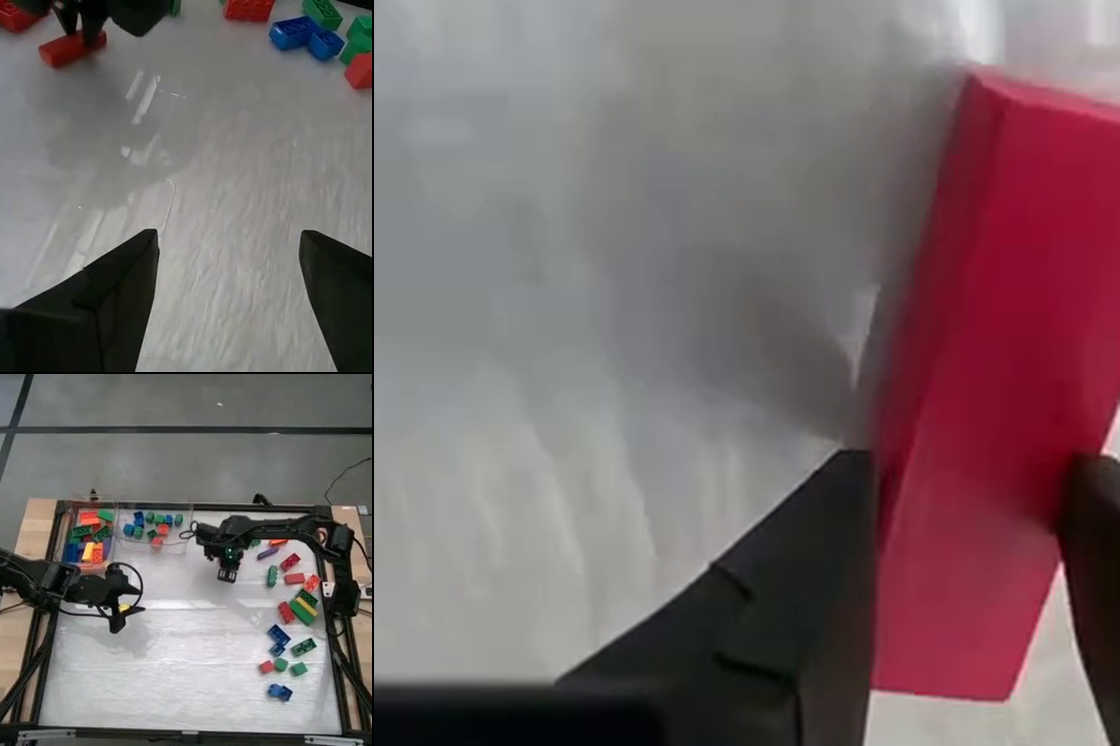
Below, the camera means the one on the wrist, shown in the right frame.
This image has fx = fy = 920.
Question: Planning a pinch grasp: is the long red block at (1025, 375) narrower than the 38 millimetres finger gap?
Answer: Yes

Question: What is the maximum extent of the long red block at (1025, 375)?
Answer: I make the long red block at (1025, 375) about 70 millimetres.

